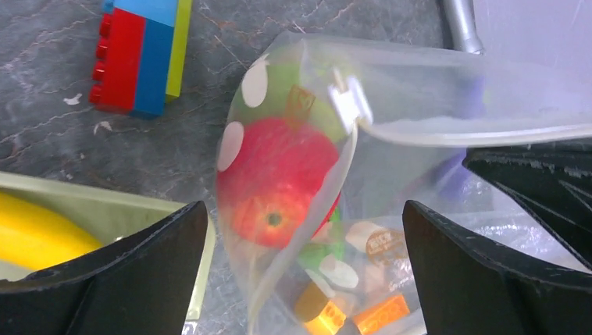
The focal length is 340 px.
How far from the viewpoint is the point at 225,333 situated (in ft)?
0.98

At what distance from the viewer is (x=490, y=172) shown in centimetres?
15.1

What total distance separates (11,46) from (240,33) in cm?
16.4

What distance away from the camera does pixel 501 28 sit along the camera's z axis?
22.28 inches

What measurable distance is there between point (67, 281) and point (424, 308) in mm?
109

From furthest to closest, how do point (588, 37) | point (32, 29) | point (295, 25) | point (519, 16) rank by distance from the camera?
point (519, 16) → point (588, 37) → point (295, 25) → point (32, 29)

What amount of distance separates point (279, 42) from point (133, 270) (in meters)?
0.28

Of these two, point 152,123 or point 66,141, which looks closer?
point 66,141

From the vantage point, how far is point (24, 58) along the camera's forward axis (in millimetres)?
219

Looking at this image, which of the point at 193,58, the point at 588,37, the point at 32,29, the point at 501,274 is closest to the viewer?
the point at 501,274

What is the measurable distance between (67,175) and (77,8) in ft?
0.38

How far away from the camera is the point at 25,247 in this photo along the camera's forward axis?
0.19 metres

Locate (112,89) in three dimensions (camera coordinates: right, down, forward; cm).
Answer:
(-11.8, -5.0, 22.0)

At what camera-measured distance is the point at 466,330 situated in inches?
3.45

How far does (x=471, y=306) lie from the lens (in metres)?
0.09

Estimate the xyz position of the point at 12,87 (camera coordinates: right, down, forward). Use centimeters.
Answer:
(-17.7, -5.0, 21.6)

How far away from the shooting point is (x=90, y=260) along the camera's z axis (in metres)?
0.09

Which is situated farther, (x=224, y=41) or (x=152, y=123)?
(x=224, y=41)

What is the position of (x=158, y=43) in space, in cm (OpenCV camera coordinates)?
(-9.5, -8.6, 23.6)

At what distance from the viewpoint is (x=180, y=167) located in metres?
0.28

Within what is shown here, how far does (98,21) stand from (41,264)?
16.5 centimetres

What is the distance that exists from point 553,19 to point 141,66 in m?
0.60
